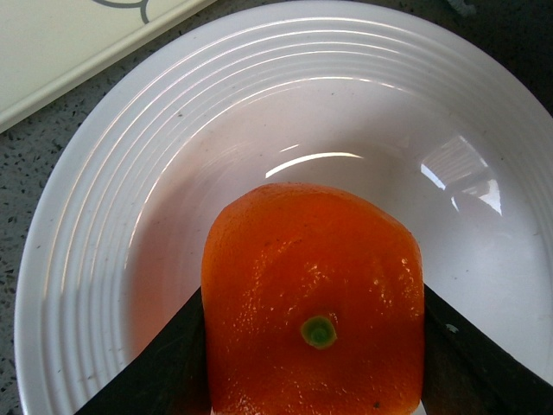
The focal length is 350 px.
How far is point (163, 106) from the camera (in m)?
0.116
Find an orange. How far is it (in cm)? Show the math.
Position in the image: (298, 252)
Edges: (203, 299), (422, 299)
Size in the image = 422 − 203 = 219 px
Physical size ≈ 5.2 cm
Depth = focal length × physical size / size in the image = 350 × 5.2 / 219 = 8.3 cm
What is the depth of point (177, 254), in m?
0.128
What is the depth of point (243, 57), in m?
0.122
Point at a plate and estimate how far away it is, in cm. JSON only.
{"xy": [354, 97], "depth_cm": 13.7}
